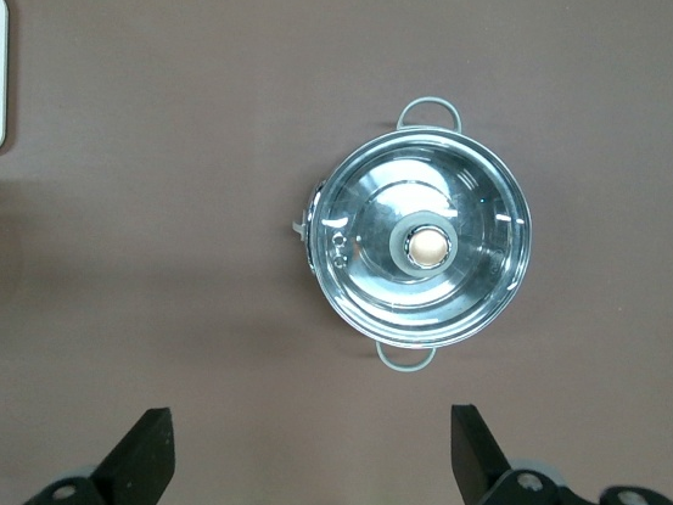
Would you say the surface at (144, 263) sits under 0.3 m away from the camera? no
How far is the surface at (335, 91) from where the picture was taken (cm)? approximately 61.5 cm
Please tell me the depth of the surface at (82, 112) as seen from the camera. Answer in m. approximately 0.625 m
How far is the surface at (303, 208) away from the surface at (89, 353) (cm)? approximately 36.8 cm
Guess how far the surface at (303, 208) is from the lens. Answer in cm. approximately 63.7 cm
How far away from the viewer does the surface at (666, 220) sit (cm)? approximately 62.8 cm
